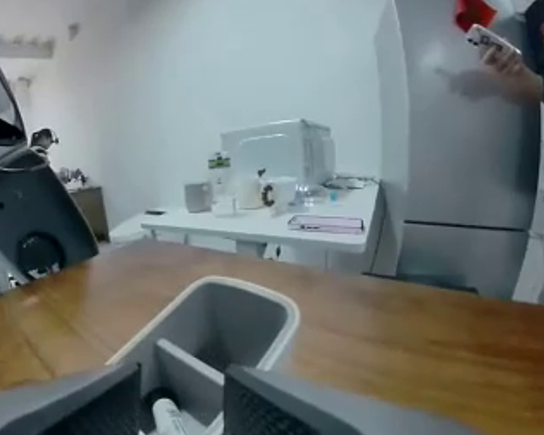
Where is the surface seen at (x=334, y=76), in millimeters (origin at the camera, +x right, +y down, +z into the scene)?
(383, -778, 1444)

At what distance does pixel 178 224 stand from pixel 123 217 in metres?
2.256

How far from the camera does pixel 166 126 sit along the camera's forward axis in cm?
200.7

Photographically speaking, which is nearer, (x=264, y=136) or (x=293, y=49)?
(x=264, y=136)

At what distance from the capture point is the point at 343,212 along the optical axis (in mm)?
694

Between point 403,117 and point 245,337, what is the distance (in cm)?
96.5

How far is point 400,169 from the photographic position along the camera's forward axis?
998 millimetres

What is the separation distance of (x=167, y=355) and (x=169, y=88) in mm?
2223

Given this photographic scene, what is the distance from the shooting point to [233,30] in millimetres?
1598

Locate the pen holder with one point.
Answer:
(217, 322)

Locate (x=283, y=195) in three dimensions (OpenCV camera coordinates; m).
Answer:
(0.030, -0.059, 0.710)

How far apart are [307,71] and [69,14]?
3056 mm

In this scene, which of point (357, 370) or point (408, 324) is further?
point (408, 324)

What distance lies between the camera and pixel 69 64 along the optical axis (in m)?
2.423

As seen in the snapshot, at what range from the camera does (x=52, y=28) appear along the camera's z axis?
2201 mm

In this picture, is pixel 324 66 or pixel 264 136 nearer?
pixel 264 136

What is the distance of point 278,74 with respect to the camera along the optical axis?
1.566 m

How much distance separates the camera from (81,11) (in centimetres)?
212.4
